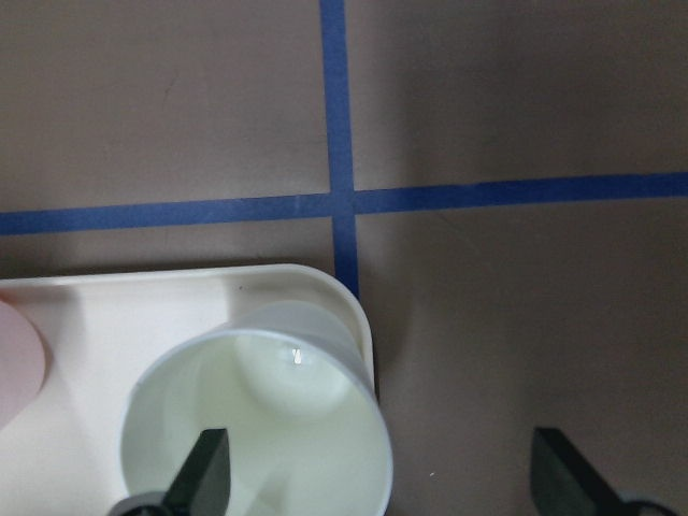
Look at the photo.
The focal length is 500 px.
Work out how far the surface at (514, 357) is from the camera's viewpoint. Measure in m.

0.217

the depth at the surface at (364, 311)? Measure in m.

0.217

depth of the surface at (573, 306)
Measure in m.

0.213

